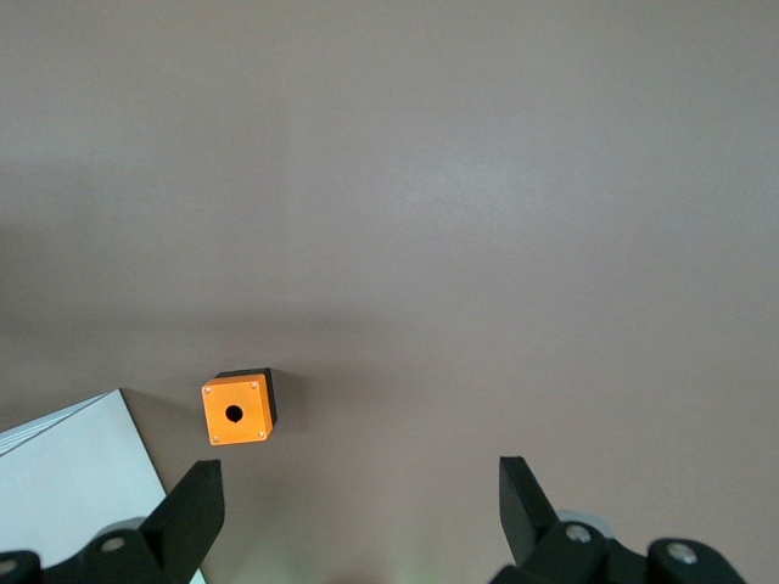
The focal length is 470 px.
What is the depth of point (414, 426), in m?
0.650
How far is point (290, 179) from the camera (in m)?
0.606
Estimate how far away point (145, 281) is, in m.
0.622
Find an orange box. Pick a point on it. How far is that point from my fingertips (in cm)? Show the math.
Where the fingertips would meet: at (361, 465), depth ≈ 16.4 cm
Orange box: at (239, 402), depth ≈ 57.9 cm
Ahead = object depth - fingertip depth = 57.9 - 16.4 = 41.5 cm
Right of the fingertips ≈ -17.8 cm
Down from the fingertips ≈ 7.4 cm
Total distance = √(ahead² + right² + down²) = √(41.5² + (-17.8)² + 7.4²) = 45.8 cm
